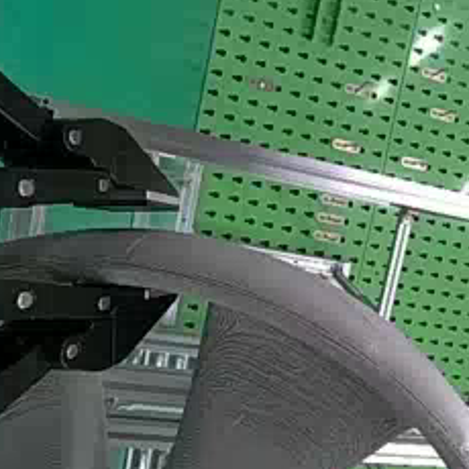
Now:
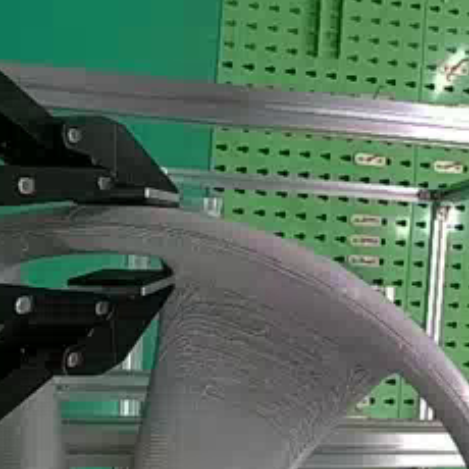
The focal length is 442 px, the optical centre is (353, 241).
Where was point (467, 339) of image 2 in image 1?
[407, 316]
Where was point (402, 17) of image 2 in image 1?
[395, 16]
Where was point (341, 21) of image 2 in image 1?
[339, 10]
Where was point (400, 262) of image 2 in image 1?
[359, 242]
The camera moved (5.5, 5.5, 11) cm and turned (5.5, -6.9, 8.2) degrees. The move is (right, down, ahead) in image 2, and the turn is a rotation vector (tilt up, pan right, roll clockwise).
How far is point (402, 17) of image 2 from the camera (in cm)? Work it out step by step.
In image 1: (395, 16)
Lens distortion: small
Without the rotation = (395, 16) rotated by (-5.5, 6.9, -8.2) degrees = (418, 57)
Disparity in y = 57 - 17 = 40 px
Pixels from centre = 57 - 241 = -184 px
Depth = (focal length · move down - pixels from centre · move ahead) / disparity = (442 · 5.5 - (-184) · 11) / 40 = (2431 - (-2024)) / 40 = 4455 / 40 = 111.4 cm
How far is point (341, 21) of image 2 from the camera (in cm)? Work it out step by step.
In image 1: (339, 10)
Lens distortion: small
Without the rotation = (339, 10) rotated by (-5.5, 6.9, -8.2) degrees = (363, 62)
Disparity in y = 62 - 21 = 41 px
Pixels from centre = 62 - 241 = -179 px
Depth = (focal length · move down - pixels from centre · move ahead) / disparity = (442 · 5.5 - (-179) · 11) / 41 = (2431 - (-1969)) / 41 = 4400 / 41 = 107.3 cm
